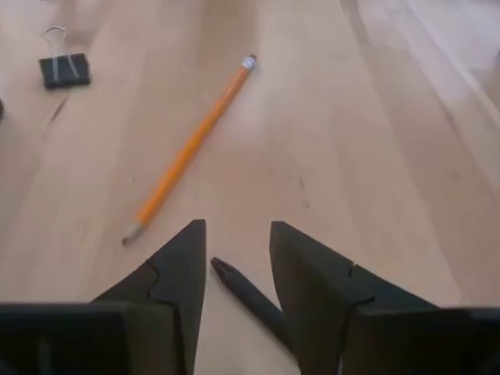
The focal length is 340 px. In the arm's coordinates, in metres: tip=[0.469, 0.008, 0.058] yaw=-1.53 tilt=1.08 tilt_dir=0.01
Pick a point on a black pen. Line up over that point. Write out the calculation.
Black pen: at (248, 297)
Where the gripper would land: (222, 315)
Error right in the picture ≈ 0.012 m
Error up in the picture ≈ 0.009 m
Picture right, in the arm's axes = (cos(yaw), sin(yaw)) = (cos(-1.53), sin(-1.53)) = (0.041, -0.999)
Picture up, in the arm's axes = (-sin(yaw), cos(yaw)) = (0.999, 0.041)
Move = error right × picture right + error up × picture up = 0.012 × (0.041, -0.999) + 0.009 × (0.999, 0.041) = (0.009, -0.012) m
New position = tip + move = (0.469, 0.008) + (0.009, -0.012) = (0.478, -0.004) m
Length of the move = √(0.009² + (-0.012)²) = 0.015 m
Lined up before the move (within 0.02 m)? 0.015 < 0.02, so yes
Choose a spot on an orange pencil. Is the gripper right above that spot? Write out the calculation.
Orange pencil: at (188, 151)
Where the gripper would land: (222, 315)
Error right in the picture ≈ -0.020 m
Error up in the picture ≈ 0.099 m
Picture right, in the arm's axes = (cos(yaw), sin(yaw)) = (cos(-1.53), sin(-1.53)) = (0.041, -0.999)
Picture up, in the arm's axes = (-sin(yaw), cos(yaw)) = (0.999, 0.041)
Move = error right × picture right + error up × picture up = -0.020 × (0.041, -0.999) + 0.099 × (0.999, 0.041) = (0.098, 0.024) m
New position = tip + move = (0.469, 0.008) + (0.098, 0.024) = (0.567, 0.032) m
Length of the move = √(0.098² + 0.024²) = 0.101 m
Lined up (within 0.02 m)? 0.101 ≥ 0.02, so no
